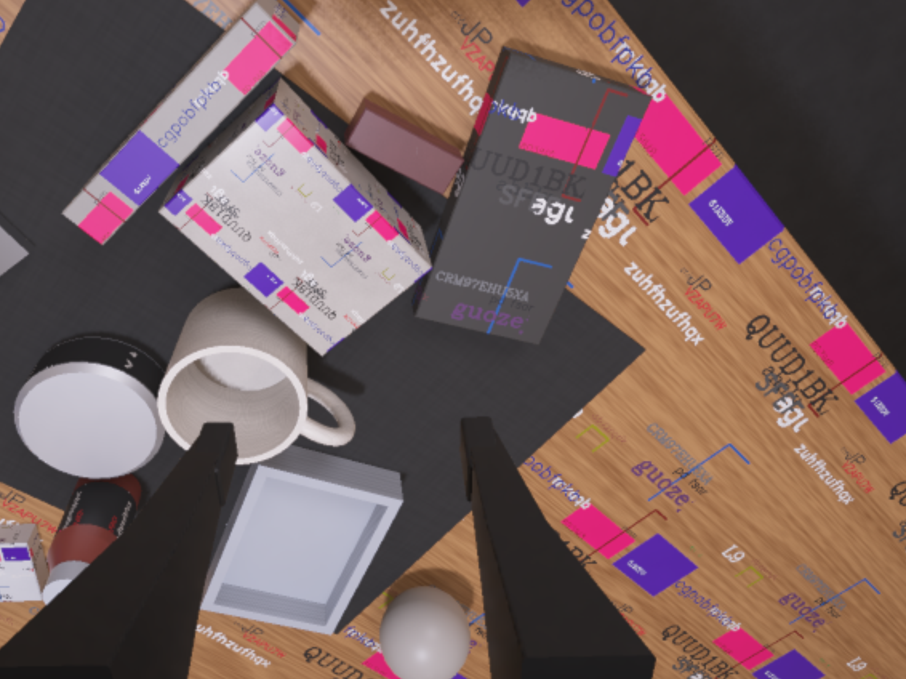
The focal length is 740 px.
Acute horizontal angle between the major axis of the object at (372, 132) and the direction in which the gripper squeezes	31 deg
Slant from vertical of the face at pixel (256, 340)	1 deg
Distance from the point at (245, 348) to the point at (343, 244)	7 centimeters
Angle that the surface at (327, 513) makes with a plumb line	90 deg
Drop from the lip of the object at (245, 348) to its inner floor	6 centimeters
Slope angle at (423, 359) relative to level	0 deg
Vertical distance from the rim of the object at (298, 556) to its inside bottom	2 centimeters
